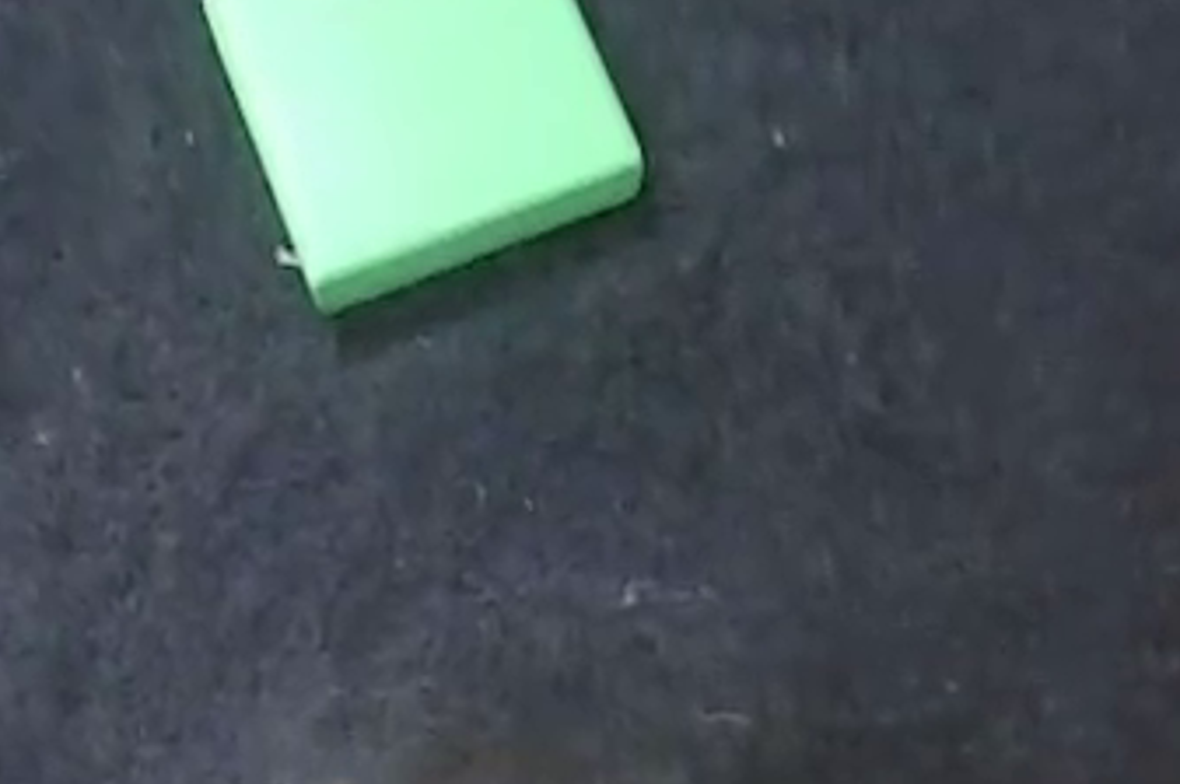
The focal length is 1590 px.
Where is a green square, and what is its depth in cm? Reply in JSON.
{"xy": [418, 92], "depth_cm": 15.7}
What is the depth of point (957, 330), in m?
0.155
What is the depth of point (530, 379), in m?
0.157
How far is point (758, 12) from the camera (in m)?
0.163
